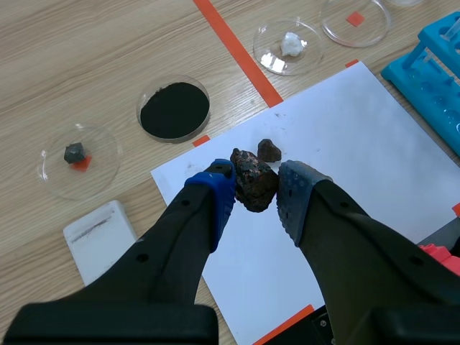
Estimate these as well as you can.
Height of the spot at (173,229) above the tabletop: 0.21 metres
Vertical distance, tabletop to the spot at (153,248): 0.21 metres
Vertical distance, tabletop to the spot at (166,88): 0.00 metres
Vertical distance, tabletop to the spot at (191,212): 0.20 metres
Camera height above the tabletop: 0.29 metres
